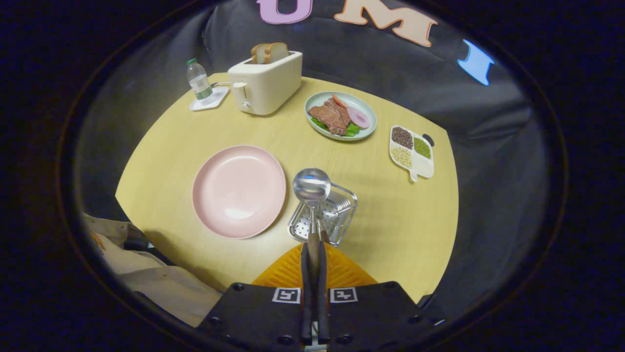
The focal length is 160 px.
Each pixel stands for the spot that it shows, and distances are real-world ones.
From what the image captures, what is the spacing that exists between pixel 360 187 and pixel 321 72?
1.812 feet

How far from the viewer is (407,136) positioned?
0.41 meters

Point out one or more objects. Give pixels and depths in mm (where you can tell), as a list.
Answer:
- empty pink round plate (239, 190): 314 mm
- yellow worktop (400, 220): 336 mm
- cream toaster (265, 83): 279 mm
- shiny metal spoon (312, 187)
- wire cutlery holder (324, 215)

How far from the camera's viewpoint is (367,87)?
1.654 ft

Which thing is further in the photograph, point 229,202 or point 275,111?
point 275,111

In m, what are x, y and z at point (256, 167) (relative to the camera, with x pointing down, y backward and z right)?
(-0.038, -0.334, -0.131)

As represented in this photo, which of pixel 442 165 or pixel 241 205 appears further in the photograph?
pixel 442 165

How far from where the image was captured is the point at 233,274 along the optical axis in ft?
0.82

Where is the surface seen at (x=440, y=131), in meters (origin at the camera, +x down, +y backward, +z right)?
(-0.245, -0.488, 0.528)

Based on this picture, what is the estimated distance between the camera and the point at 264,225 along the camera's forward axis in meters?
0.28

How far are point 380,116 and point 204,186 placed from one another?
54.4 cm

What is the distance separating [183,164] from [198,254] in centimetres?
26.7

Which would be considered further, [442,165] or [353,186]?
[442,165]

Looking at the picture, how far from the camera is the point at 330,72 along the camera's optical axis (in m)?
0.49

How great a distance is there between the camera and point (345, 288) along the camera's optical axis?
66mm

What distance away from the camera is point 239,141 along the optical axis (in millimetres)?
359

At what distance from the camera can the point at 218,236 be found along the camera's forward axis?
277 mm

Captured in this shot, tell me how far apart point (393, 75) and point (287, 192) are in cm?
58.0
